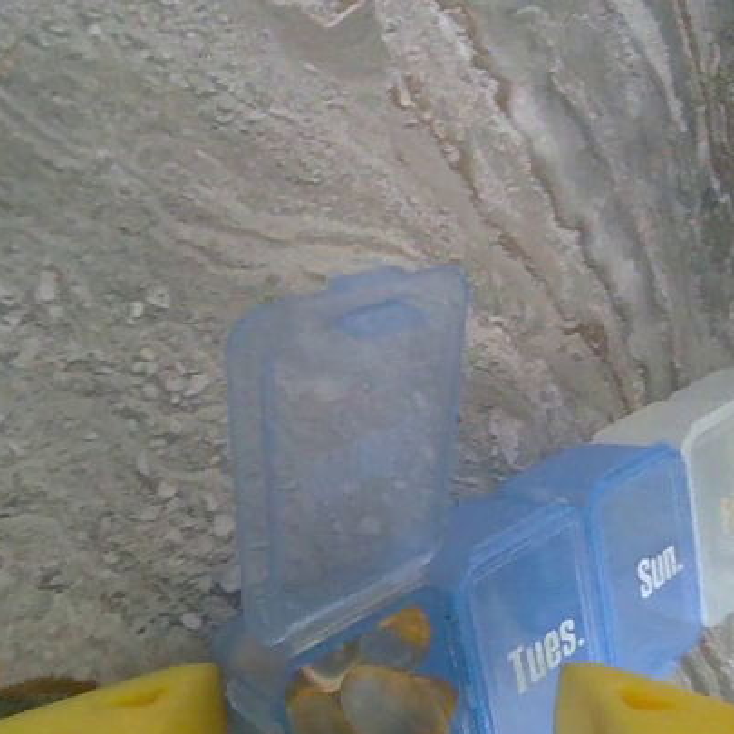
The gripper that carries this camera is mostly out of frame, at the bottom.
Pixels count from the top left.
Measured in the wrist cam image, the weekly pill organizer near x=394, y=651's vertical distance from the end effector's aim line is 0.7 centimeters up.
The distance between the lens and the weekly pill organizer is 9.2 centimeters.
